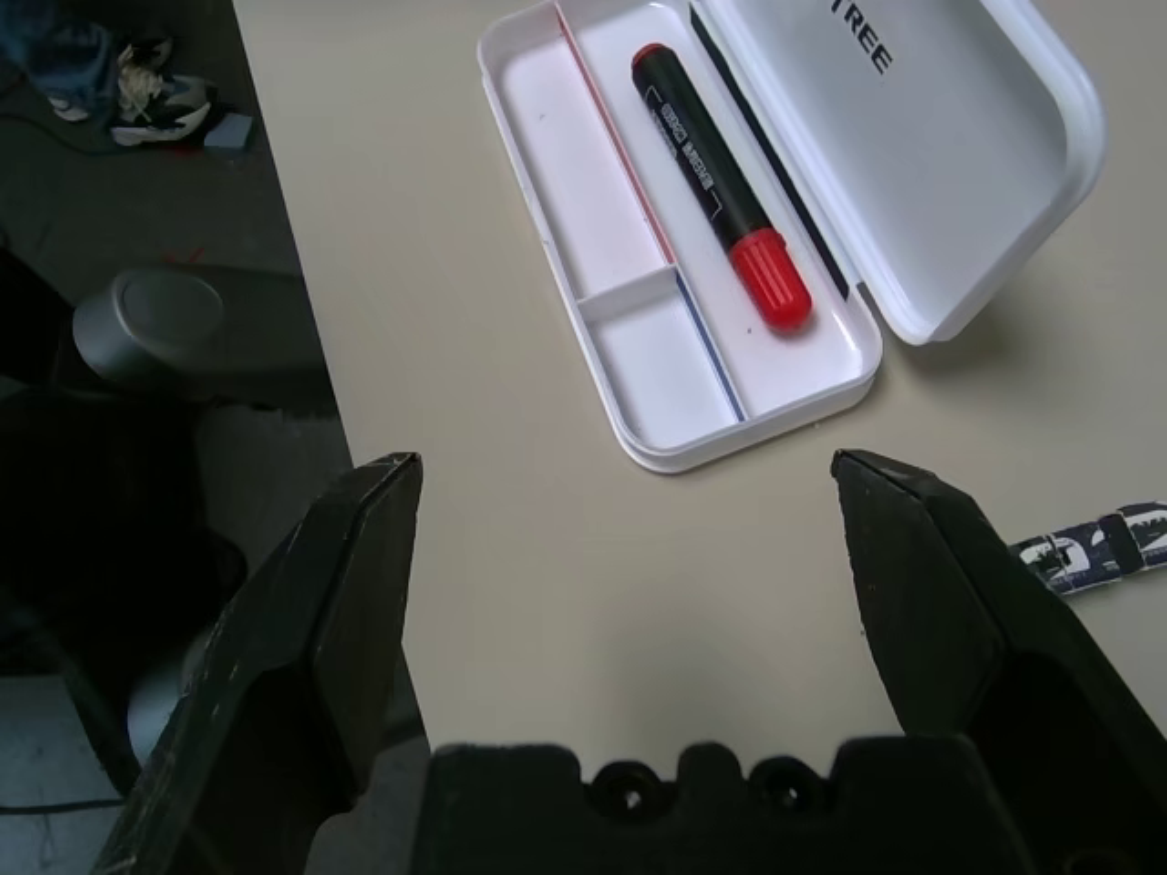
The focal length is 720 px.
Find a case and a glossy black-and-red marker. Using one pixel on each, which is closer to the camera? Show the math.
Case: at (914, 137), depth ≈ 19.2 cm
Glossy black-and-red marker: at (755, 247), depth ≈ 23.5 cm
Comparison: 19.2 < 23.5
Answer: case
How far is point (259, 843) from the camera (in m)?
0.072
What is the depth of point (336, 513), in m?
0.096
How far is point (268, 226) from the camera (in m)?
1.270
